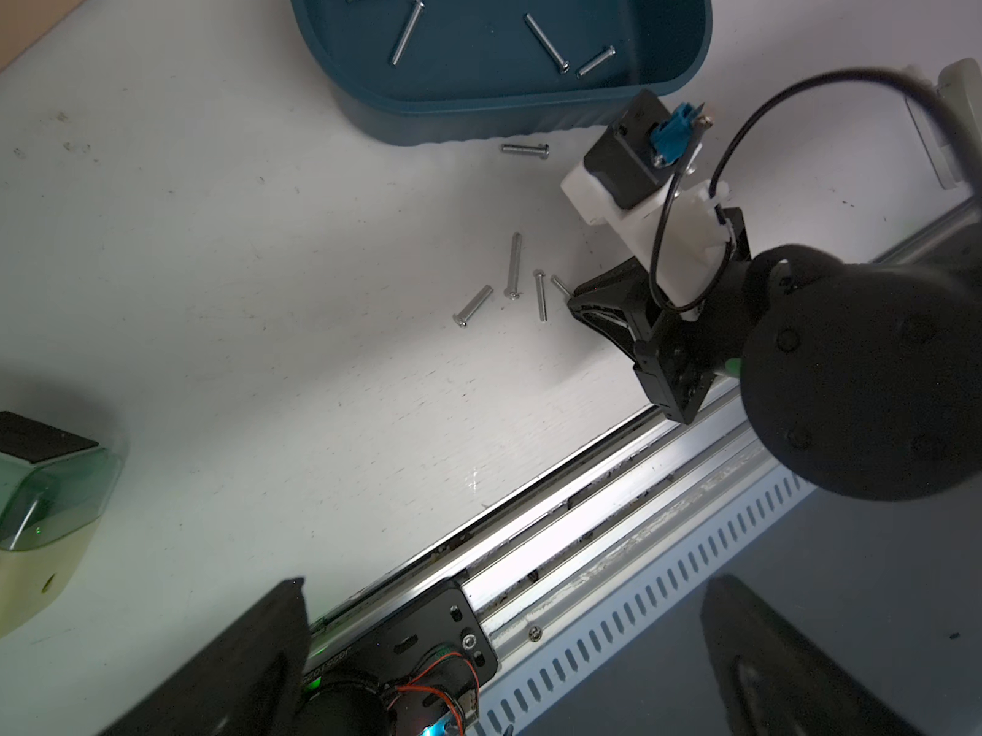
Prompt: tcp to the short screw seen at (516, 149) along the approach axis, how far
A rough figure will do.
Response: Around 0.26 meters to go.

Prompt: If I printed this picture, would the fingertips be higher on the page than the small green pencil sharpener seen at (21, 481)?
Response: Nope.

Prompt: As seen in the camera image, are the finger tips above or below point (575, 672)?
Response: The finger tips appear above point (575, 672) in the camera image.

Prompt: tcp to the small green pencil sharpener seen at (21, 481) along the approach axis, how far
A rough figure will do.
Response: Around 0.07 meters to go.

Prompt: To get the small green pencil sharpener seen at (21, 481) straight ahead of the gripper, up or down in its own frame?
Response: It's down in the gripper's frame.

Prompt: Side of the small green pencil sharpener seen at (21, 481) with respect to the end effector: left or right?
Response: Left, no doubt.

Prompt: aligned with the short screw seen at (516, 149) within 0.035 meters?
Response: Nope.

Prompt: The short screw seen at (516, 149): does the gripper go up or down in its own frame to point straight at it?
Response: It's up.

